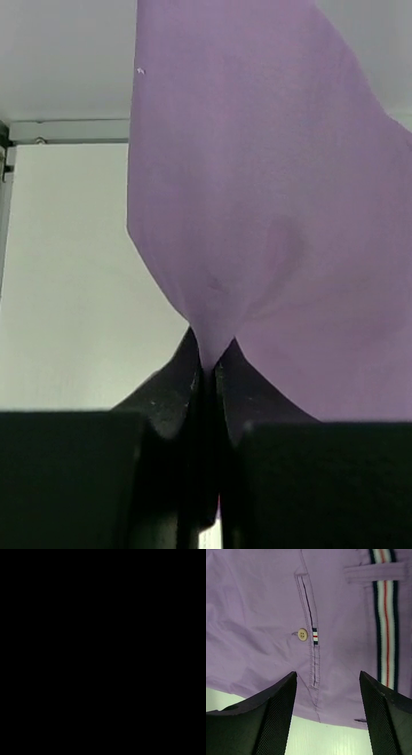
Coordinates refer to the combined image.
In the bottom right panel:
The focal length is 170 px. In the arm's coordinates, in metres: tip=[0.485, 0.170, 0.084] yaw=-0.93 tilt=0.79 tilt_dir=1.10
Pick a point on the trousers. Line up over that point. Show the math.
Trousers: pixel (257, 613)
Going straight down, the gripper lands at: (346, 662)
Error right in the image ≈ -0.124 m
Error up in the image ≈ 0.058 m
Image right, in the arm's axes = (cos(yaw), sin(yaw)) = (cos(-0.93), sin(-0.93)) = (0.598, -0.802)
Image up, in the arm's axes = (-sin(yaw), cos(yaw)) = (0.802, 0.598)
Move = error right × image right + error up × image up = -0.124 × (0.598, -0.802) + 0.058 × (0.802, 0.598) = (-0.028, 0.134) m
Goal = tip + move = (0.485, 0.170) + (-0.028, 0.134) = (0.457, 0.304) m
Distance to move = √((-0.028)² + 0.134²) = 0.137 m
Lined up already (within 0.02 m)? 0.137 ≥ 0.02, so no
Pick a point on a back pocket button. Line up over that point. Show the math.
Back pocket button: pixel (303, 634)
Going straight down, the gripper lands at: (346, 662)
Error right in the image ≈ -0.055 m
Error up in the image ≈ 0.031 m
Image right, in the arm's axes = (cos(yaw), sin(yaw)) = (cos(-0.93), sin(-0.93)) = (0.598, -0.802)
Image up, in the arm's axes = (-sin(yaw), cos(yaw)) = (0.802, 0.598)
Move = error right × image right + error up × image up = -0.055 × (0.598, -0.802) + 0.031 × (0.802, 0.598) = (-0.008, 0.063) m
Goal = tip + move = (0.485, 0.170) + (-0.008, 0.063) = (0.477, 0.233) m
Distance to move = √((-0.008)² + 0.063²) = 0.064 m
Lined up already (within 0.02 m)? 0.064 ≥ 0.02, so no
